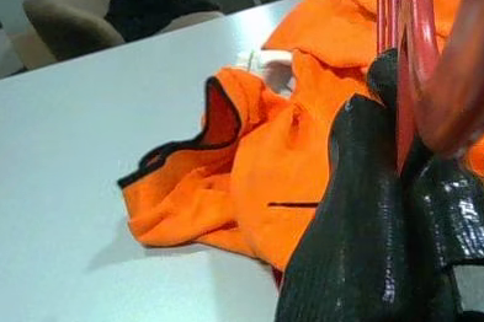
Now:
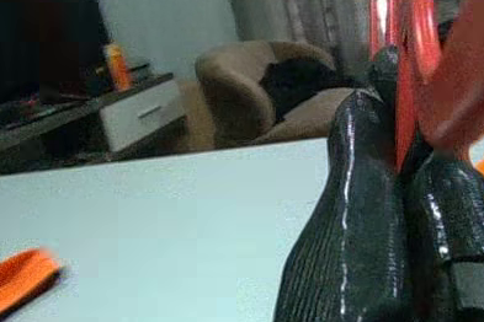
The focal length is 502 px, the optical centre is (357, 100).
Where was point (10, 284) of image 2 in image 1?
out of view
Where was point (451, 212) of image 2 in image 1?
on the gripper
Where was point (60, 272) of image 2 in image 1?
out of view
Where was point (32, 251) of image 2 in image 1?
out of view
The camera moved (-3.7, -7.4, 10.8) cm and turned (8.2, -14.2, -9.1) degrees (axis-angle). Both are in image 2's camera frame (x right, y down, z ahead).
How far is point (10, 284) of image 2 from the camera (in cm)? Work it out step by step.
Match in image 1: out of view, so can't triangulate
Estimated depth ≈ 44.4 cm
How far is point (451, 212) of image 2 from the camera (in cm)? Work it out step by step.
Match in image 1: it moves with the camera, so can't triangulate
Estimated depth ≈ 6.8 cm
